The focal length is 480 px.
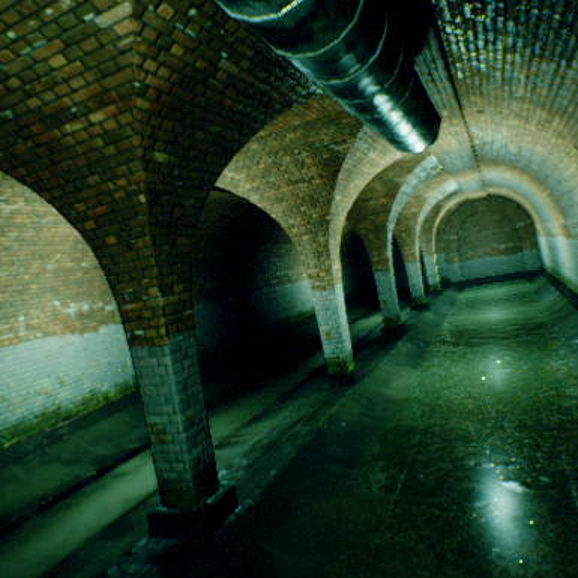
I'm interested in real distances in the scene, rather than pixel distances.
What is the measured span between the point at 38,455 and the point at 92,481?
125 cm

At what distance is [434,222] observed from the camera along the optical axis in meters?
22.2

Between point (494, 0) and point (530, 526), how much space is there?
4730 mm

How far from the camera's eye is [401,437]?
22.9ft

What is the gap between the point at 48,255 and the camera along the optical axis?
8.81 meters

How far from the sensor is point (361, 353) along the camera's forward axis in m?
11.9

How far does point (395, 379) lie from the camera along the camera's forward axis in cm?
975

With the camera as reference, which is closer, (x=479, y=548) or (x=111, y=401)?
(x=479, y=548)

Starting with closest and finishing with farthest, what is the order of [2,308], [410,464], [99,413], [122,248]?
[122,248], [410,464], [2,308], [99,413]

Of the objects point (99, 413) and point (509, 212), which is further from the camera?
point (509, 212)

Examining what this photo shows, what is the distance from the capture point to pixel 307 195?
8.49 m

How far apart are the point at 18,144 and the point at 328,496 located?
4709mm

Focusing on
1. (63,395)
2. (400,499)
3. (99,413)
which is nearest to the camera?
(400,499)

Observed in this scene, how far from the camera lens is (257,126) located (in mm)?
5075

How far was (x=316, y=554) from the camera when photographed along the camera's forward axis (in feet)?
14.6

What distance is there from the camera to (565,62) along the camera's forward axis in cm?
483

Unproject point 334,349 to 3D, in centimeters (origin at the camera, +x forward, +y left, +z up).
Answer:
(916, -84, -112)

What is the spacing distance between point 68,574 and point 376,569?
3.07m

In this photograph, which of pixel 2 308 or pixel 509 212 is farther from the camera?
pixel 509 212

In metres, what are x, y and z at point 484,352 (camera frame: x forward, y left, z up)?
(11.86, -4.72, -1.51)

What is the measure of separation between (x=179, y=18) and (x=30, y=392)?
7.54 meters

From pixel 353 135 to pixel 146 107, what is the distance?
14.3ft

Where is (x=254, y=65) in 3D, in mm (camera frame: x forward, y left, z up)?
(4235, 314, 2006)
